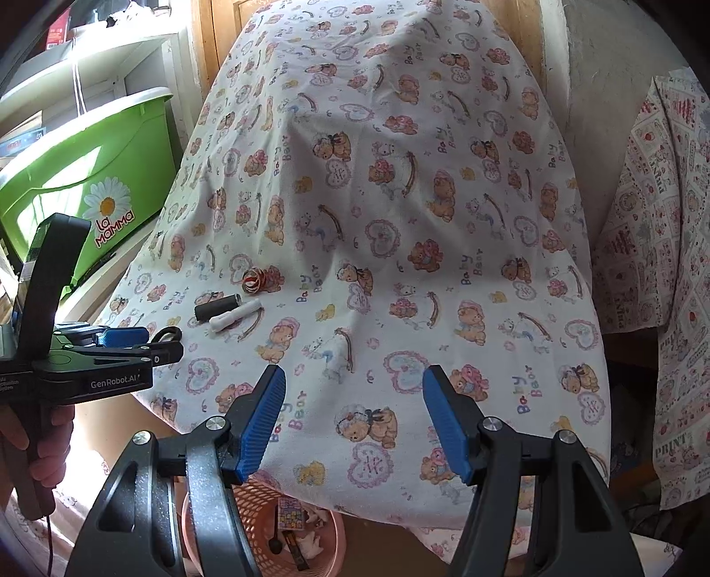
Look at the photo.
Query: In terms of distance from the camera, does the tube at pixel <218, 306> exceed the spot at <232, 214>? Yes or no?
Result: No.
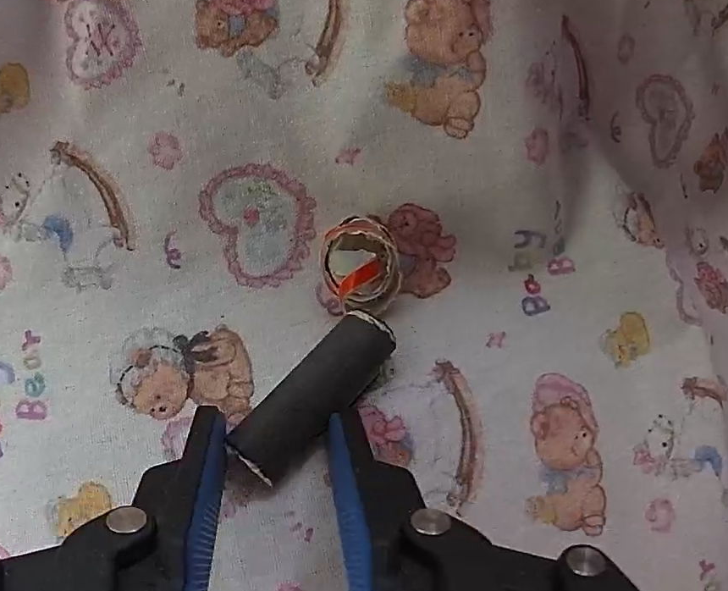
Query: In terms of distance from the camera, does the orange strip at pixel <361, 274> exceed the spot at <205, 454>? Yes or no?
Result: Yes.
